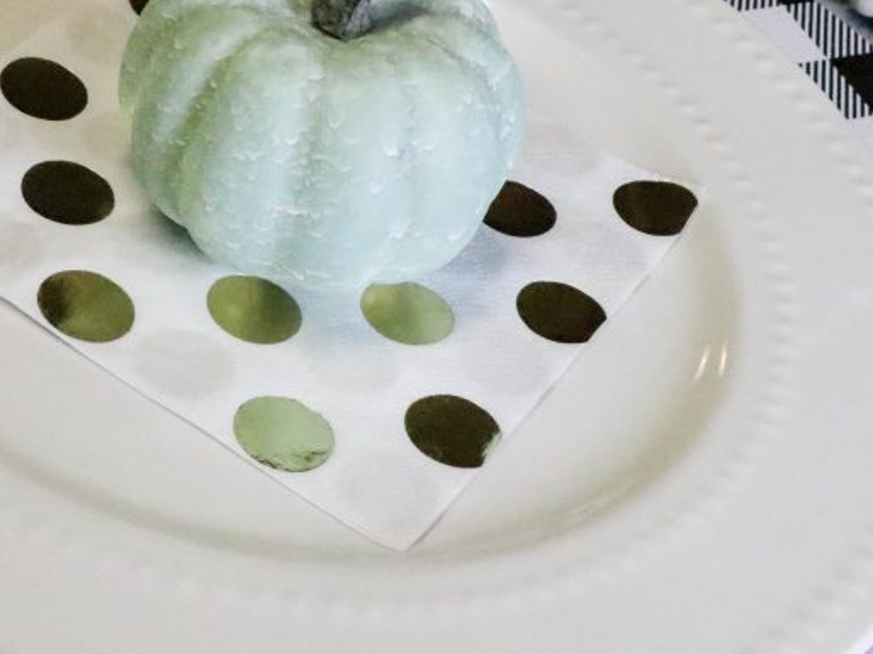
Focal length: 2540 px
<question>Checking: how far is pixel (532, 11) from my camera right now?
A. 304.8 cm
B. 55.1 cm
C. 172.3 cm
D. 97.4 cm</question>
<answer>B</answer>
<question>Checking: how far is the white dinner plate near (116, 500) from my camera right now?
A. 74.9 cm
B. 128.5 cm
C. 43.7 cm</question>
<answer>C</answer>
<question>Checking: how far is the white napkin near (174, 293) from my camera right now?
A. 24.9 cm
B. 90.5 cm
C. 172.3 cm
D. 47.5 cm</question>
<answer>D</answer>
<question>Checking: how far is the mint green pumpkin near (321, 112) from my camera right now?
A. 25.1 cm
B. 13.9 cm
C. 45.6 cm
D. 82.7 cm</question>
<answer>C</answer>
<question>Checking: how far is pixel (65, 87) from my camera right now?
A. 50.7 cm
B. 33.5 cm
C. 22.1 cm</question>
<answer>A</answer>
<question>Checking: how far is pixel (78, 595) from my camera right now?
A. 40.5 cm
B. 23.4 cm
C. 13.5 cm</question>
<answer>A</answer>
